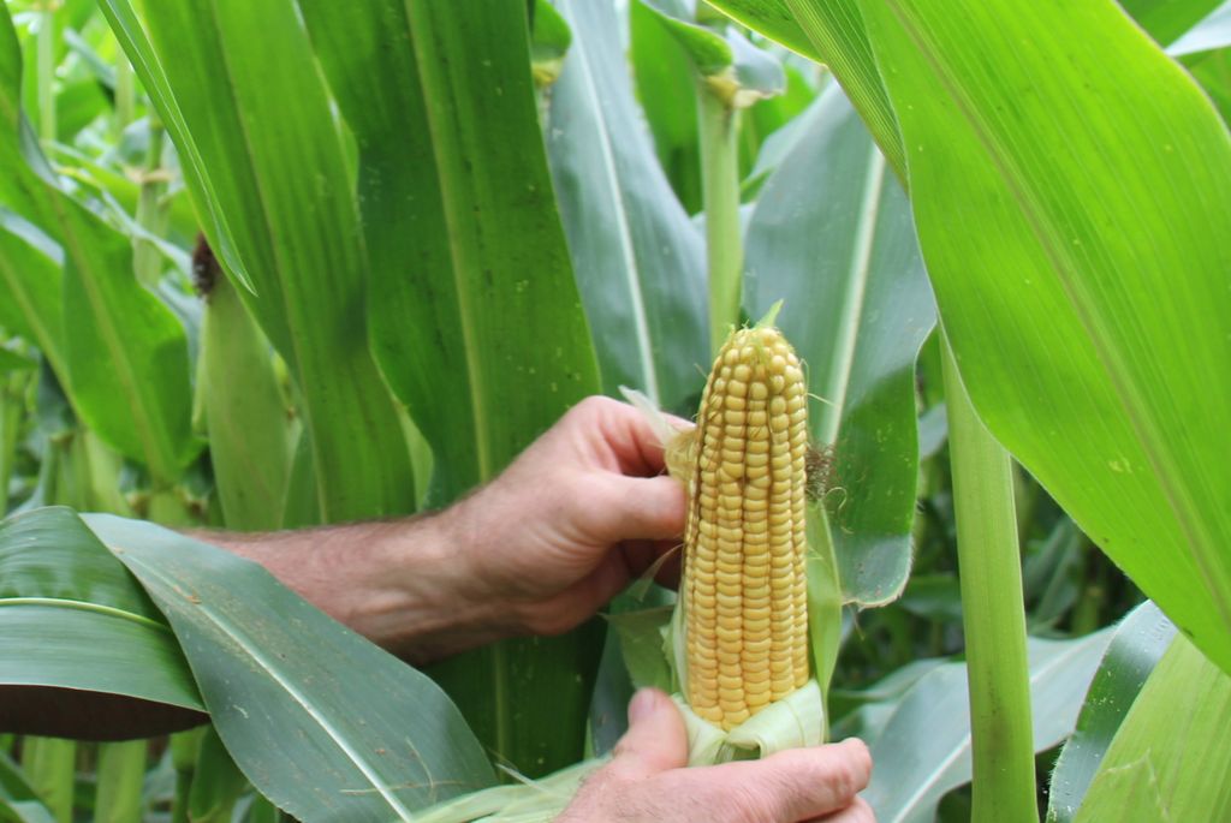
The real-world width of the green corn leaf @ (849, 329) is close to 93 millimetres.
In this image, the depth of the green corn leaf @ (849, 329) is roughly 877 millimetres.
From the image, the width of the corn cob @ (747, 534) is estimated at 48 millimetres.
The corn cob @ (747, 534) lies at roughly 686 millimetres from the camera.
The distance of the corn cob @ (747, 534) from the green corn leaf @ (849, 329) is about 222 millimetres.
